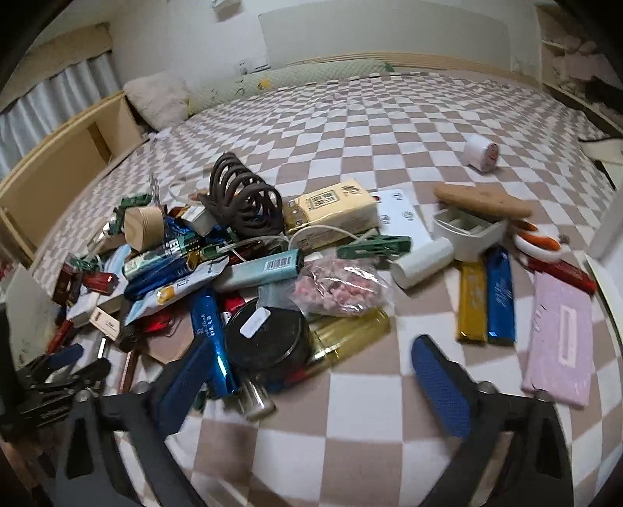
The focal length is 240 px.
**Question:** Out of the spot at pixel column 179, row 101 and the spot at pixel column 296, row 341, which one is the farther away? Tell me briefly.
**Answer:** Farther: the spot at pixel column 179, row 101

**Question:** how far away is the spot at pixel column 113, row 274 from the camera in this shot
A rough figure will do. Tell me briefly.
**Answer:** 19 cm or so.

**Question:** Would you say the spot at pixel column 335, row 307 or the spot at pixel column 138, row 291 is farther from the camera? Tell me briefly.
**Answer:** The spot at pixel column 138, row 291 is the farther one.

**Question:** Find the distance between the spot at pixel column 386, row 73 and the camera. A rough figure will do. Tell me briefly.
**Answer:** About 64 cm.

